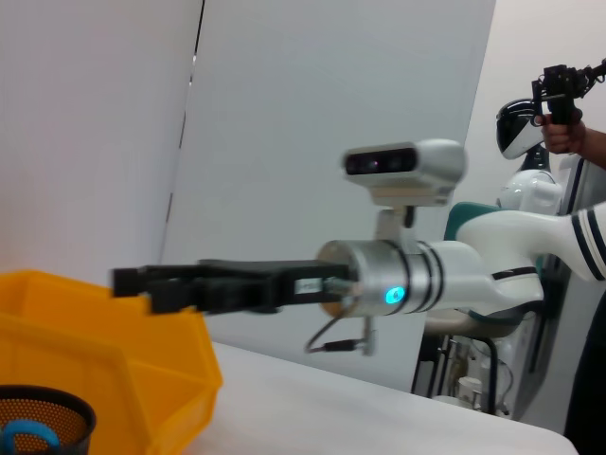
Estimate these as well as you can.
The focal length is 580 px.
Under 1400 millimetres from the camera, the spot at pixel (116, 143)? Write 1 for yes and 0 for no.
1
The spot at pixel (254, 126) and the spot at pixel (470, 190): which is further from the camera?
the spot at pixel (470, 190)
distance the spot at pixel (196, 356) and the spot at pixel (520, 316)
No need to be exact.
1102 millimetres
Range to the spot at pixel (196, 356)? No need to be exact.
530 millimetres
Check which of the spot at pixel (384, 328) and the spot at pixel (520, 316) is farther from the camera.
the spot at pixel (520, 316)
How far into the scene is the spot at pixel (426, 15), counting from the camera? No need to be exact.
780 millimetres
